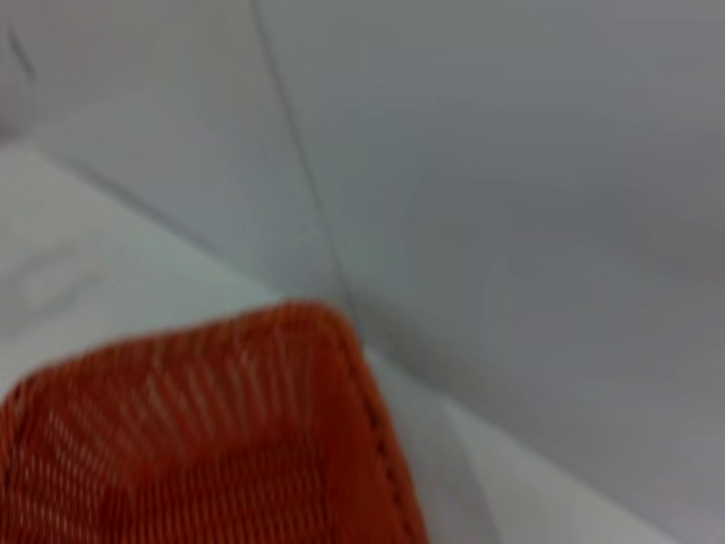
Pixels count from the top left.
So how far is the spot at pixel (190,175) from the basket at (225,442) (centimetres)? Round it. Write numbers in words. Twenty centimetres.
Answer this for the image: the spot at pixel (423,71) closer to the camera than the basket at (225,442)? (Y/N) Y.
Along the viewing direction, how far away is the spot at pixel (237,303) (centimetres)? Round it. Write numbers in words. Fifty-five centimetres.
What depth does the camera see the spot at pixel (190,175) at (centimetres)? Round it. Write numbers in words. Fifty-two centimetres.
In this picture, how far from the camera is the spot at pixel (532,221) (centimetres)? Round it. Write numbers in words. Twenty-nine centimetres.
